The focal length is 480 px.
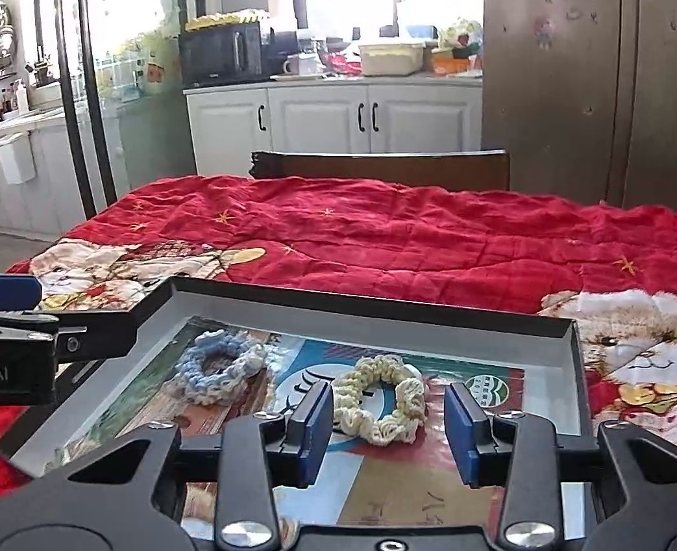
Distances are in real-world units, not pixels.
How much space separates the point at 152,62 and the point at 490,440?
236.9 centimetres

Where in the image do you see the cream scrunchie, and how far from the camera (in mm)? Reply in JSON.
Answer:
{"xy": [383, 400], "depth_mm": 294}

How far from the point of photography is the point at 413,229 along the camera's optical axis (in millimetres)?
515

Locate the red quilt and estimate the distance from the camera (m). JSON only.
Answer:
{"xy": [458, 238], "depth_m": 0.492}

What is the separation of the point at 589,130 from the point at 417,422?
49.27 inches

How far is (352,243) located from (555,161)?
3.383 ft

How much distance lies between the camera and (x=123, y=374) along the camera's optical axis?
0.332 metres

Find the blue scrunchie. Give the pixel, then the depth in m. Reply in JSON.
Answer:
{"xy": [218, 364], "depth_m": 0.327}

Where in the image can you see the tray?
(572, 362)

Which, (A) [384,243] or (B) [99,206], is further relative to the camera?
(B) [99,206]

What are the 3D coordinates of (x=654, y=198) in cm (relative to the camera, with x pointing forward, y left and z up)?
(118.9, -92.0, 23.0)

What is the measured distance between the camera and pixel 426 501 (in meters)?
0.226

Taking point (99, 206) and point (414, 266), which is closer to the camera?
point (414, 266)

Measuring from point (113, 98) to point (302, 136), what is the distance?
87.0cm

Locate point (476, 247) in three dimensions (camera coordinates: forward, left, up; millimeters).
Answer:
(477, -140, 29)

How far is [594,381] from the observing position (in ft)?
0.961

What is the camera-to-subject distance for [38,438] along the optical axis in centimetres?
25.7

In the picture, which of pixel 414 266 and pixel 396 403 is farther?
pixel 414 266

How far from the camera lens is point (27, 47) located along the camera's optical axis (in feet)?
9.604

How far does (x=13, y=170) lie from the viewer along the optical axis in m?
2.417

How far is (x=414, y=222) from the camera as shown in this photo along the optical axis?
529 mm
